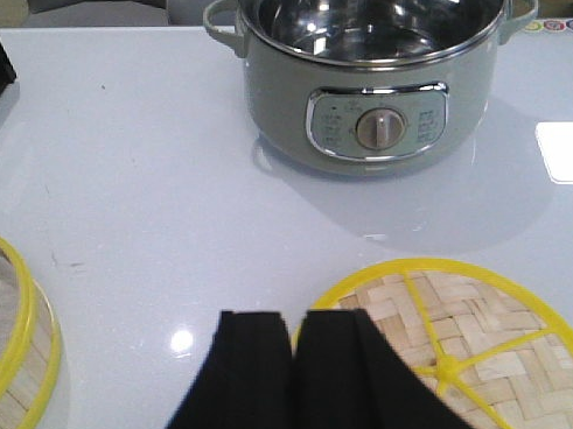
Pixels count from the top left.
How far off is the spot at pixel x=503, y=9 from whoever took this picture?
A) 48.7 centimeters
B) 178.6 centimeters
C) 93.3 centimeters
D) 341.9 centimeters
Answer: A
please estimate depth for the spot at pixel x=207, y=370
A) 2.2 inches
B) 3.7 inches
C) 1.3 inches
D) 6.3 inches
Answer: B
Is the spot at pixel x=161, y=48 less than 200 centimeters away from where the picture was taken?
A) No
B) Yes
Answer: B
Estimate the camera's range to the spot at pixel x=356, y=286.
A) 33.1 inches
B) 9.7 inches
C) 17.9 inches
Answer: C
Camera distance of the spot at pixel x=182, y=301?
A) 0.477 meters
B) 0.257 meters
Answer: A
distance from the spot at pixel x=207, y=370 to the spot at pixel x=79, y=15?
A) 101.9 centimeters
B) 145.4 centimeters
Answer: B
